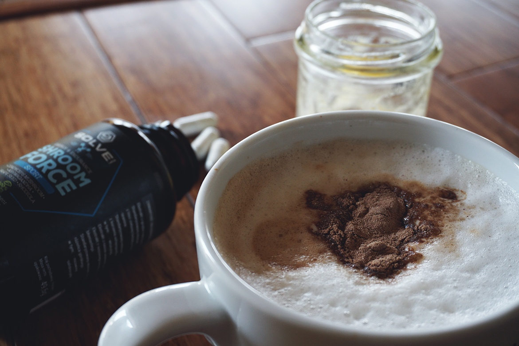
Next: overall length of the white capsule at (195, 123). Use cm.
2.0
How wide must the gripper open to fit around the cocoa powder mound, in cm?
4.1
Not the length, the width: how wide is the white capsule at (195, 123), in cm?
0.9
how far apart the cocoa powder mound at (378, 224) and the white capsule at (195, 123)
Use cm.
11.9
